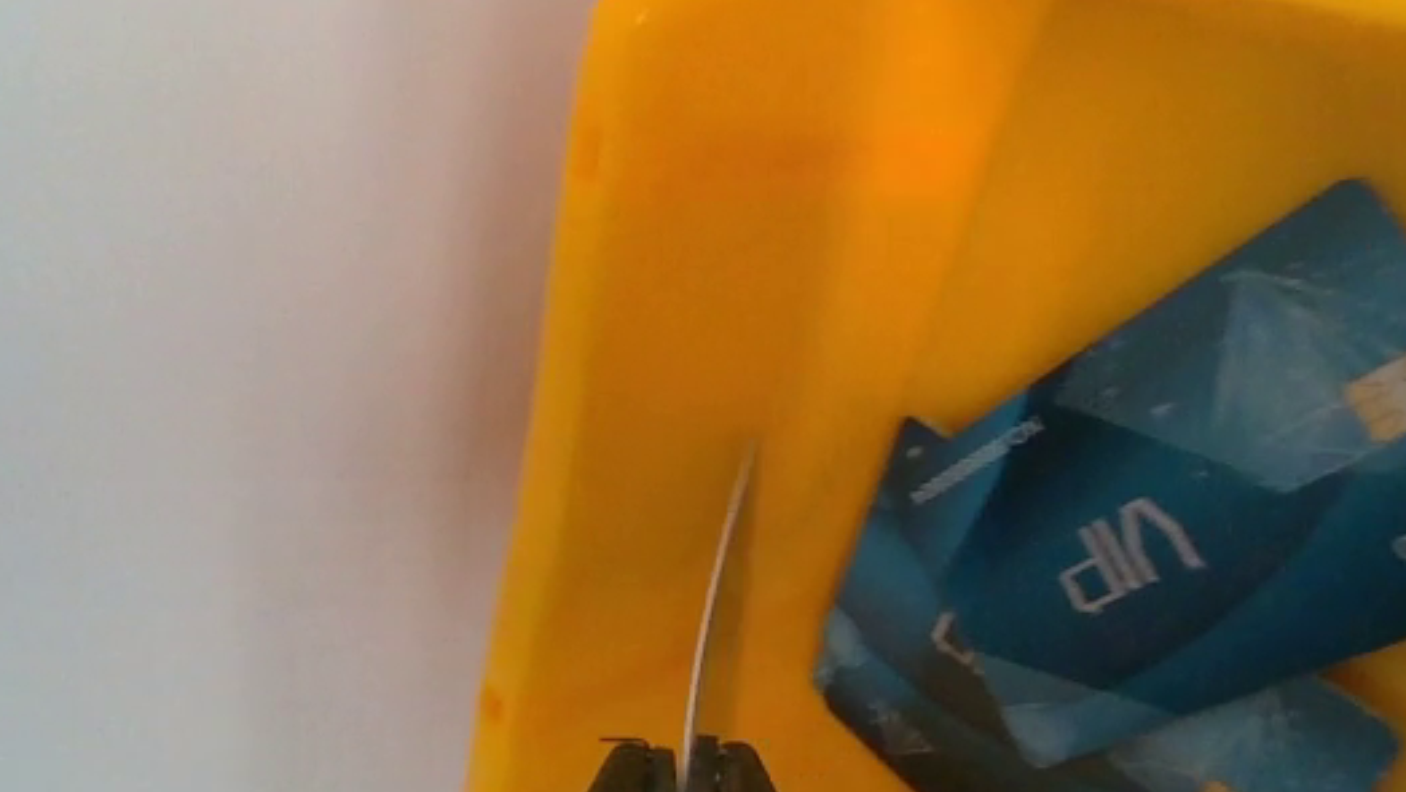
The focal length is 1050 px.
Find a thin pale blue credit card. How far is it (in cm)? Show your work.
Location: (1278, 479)
Opposite edges: (1127, 322), (1323, 667)
Size in the image = sqrt((1323 - 1127)^2 + (667 - 322)^2) = 397 px
True size: about 5.4 cm
Distance = focal length * true size / size in the image = 1050 * 5.4 / 397 = 14.3 cm
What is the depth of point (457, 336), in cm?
18.6
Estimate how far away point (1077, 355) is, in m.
0.161
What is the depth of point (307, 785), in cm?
21.2
